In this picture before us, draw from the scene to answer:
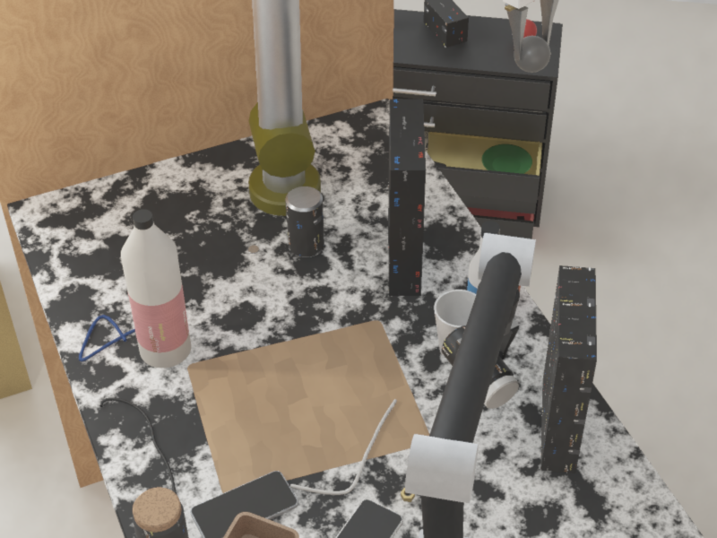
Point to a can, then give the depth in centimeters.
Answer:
[305,221], 230.3 centimeters

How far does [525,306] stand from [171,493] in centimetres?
75.0

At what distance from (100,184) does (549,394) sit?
1028mm

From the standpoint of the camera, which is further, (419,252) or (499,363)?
(419,252)

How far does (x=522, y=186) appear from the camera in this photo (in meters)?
3.475

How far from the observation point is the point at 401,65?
3.433 metres

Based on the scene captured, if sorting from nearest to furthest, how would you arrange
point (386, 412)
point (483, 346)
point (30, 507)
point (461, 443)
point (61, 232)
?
point (461, 443) → point (483, 346) → point (386, 412) → point (61, 232) → point (30, 507)

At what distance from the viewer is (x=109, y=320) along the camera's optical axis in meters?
2.261

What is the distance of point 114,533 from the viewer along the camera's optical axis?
305.3cm

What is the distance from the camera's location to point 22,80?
231.2 cm

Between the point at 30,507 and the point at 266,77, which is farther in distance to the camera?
the point at 30,507

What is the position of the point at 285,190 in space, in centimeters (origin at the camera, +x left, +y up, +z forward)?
(13.7, 14.7, 243.8)

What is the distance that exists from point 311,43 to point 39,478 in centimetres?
133.6

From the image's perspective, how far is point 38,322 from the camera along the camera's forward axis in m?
2.721

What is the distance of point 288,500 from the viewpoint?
6.537 ft

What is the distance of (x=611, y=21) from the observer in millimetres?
4477

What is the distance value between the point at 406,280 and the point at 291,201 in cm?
24.7

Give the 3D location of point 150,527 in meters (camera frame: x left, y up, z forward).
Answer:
(0.292, -0.362, 1.819)
